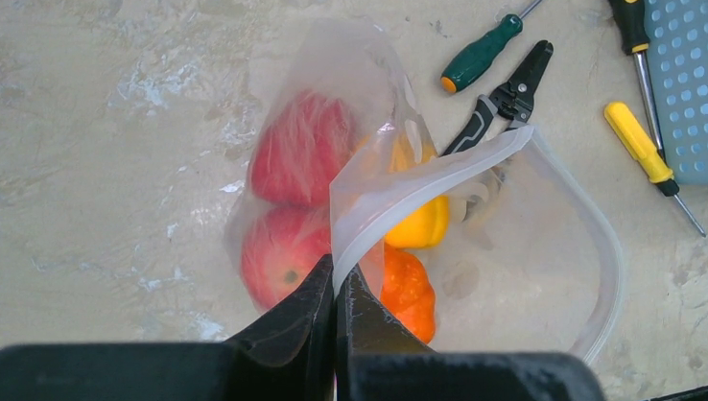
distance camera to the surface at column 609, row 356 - 37.4 centimeters
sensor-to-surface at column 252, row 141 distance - 35.2 centimeters
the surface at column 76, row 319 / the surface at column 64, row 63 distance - 21.2 centimeters
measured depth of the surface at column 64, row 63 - 34.2 centimeters
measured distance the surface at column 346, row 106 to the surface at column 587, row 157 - 22.3 centimeters
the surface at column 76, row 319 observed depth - 34.4 centimeters
